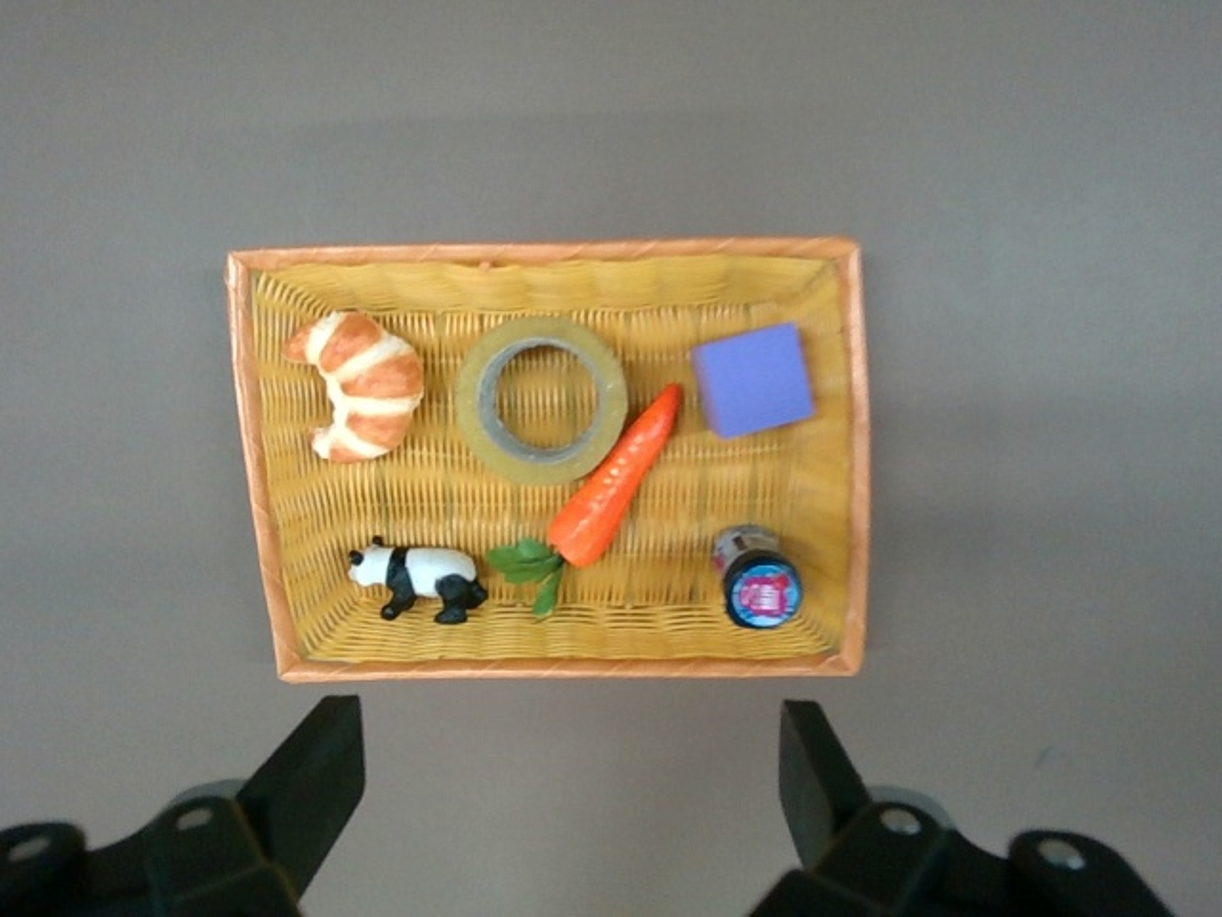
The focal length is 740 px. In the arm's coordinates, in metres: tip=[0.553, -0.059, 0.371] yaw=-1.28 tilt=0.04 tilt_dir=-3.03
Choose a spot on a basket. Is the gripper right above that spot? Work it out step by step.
Basket: at (642, 612)
Spot straight below the gripper: (605, 497)
Offset right in the picture ≈ 0.024 m
Offset up in the picture ≈ -0.090 m
Picture right, in the arm's axes = (cos(yaw), sin(yaw)) = (cos(-1.28), sin(-1.28)) = (0.287, -0.958)
Picture up, in the arm's axes = (-sin(yaw), cos(yaw)) = (0.958, 0.287)
Move = offset right * picture right + offset up * picture up = 0.024 * (0.287, -0.958) + (-0.090) * (0.958, 0.287) = (-0.079, -0.049) m
New position = tip + move = (0.553, -0.059) + (-0.079, -0.049) = (0.474, -0.108) m
Distance to move = sqrt((-0.079)^2 + (-0.049)^2) = 0.093 m
Lined up (within 0.02 m)? 0.093 >= 0.02, so no
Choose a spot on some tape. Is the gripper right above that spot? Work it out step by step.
Tape: at (524, 463)
Spot straight below the gripper: (605, 497)
Offset right in the picture ≈ -0.053 m
Offset up in the picture ≈ 0.026 m
Picture right, in the arm's axes = (cos(yaw), sin(yaw)) = (cos(-1.28), sin(-1.28)) = (0.287, -0.958)
Picture up, in the arm's axes = (-sin(yaw), cos(yaw)) = (0.958, 0.287)
Move = offset right * picture right + offset up * picture up = -0.053 * (0.287, -0.958) + 0.026 * (0.958, 0.287) = (0.010, 0.058) m
New position = tip + move = (0.553, -0.059) + (0.010, 0.058) = (0.563, -0.001) m
Distance to move = sqrt(0.010^2 + 0.058^2) = 0.059 m
Lined up (within 0.02 m)? 0.059 >= 0.02, so no
